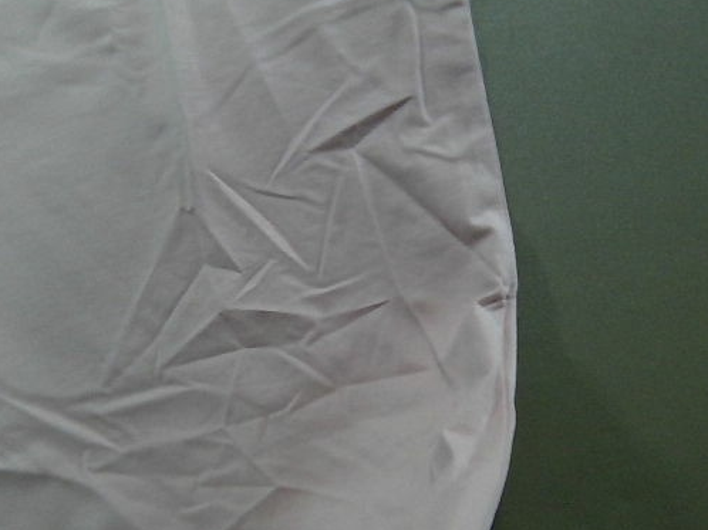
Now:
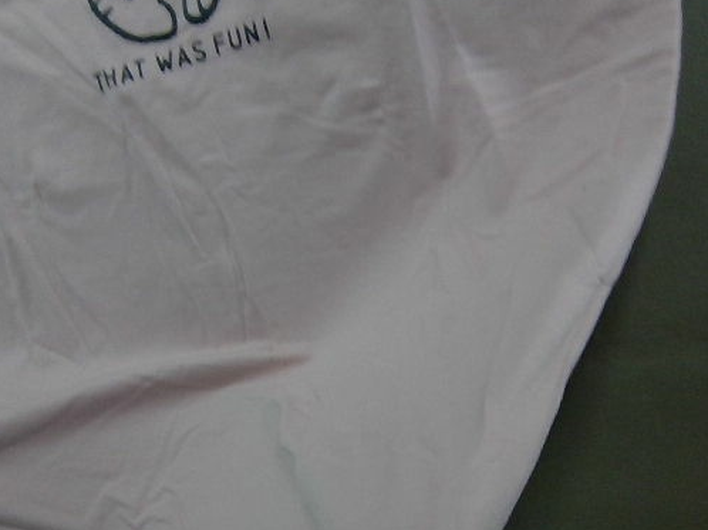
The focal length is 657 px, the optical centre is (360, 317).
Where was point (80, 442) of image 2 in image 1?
out of view
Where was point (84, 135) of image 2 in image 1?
out of view
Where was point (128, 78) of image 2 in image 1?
out of view
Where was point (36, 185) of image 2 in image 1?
out of view
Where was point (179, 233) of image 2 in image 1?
out of view
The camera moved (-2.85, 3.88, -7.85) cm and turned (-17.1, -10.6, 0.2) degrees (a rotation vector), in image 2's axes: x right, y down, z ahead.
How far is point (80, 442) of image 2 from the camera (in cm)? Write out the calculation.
Match in image 1: out of view, so can't triangulate
Estimated depth ≈ 36.7 cm
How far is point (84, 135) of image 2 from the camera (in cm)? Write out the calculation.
Match in image 1: out of view, so can't triangulate
Estimated depth ≈ 39.0 cm
